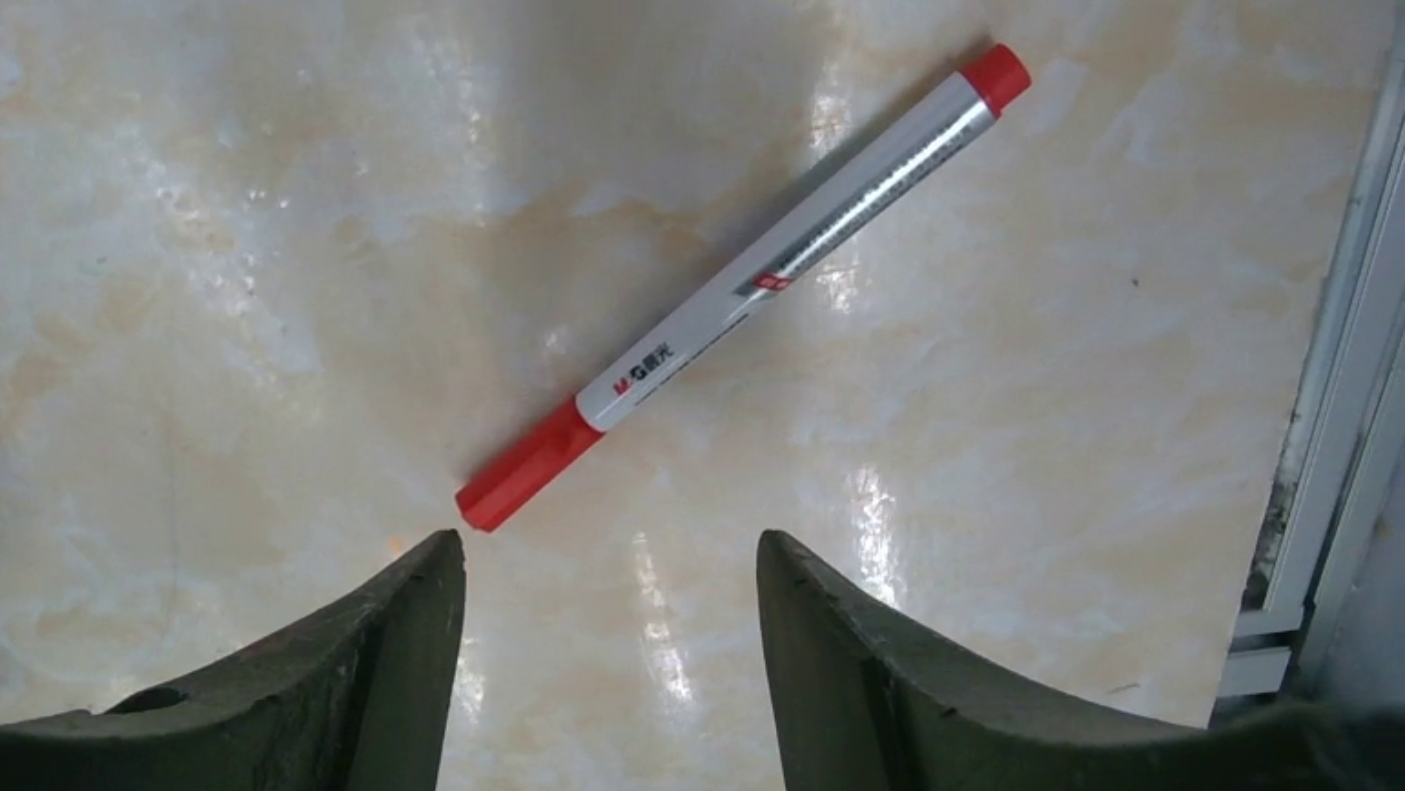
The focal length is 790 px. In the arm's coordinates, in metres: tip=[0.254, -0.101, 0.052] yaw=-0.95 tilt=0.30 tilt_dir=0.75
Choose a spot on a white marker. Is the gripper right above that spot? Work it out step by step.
White marker: pixel (968, 99)
Where the gripper would land: (621, 432)
Gap right in the picture ≈ 0.057 m
Gap up in the picture ≈ 0.075 m
Picture right, in the arm's axes = (cos(yaw), sin(yaw)) = (cos(-0.95), sin(-0.95)) = (0.582, -0.813)
Picture up, in the arm's axes = (-sin(yaw), cos(yaw)) = (0.813, 0.582)
Move = gap right × picture right + gap up × picture up = 0.057 × (0.582, -0.813) + 0.075 × (0.813, 0.582) = (0.094, -0.003) m
New position = tip + move = (0.254, -0.101) + (0.094, -0.003) = (0.348, -0.104) m
Length of the move = √(0.094² + (-0.003)²) = 0.094 m
Lined up (within 0.02 m)? 0.094 ≥ 0.02, so no
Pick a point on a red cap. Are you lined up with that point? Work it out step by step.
Red cap: pixel (522, 471)
Where the gripper would land: (621, 432)
Gap right in the picture ≈ -0.022 m
Gap up in the picture ≈ -0.005 m
Picture right, in the arm's axes = (cos(yaw), sin(yaw)) = (cos(-0.95), sin(-0.95)) = (0.582, -0.813)
Picture up, in the arm's axes = (-sin(yaw), cos(yaw)) = (0.813, 0.582)
Move = gap right × picture right + gap up × picture up = -0.022 × (0.582, -0.813) + (-0.005) × (0.813, 0.582) = (-0.017, 0.015) m
New position = tip + move = (0.254, -0.101) + (-0.017, 0.015) = (0.237, -0.086) m
Length of the move = √((-0.017)² + 0.015²) = 0.023 m
Lined up (within 0.02 m)? 0.023 ≥ 0.02, so no
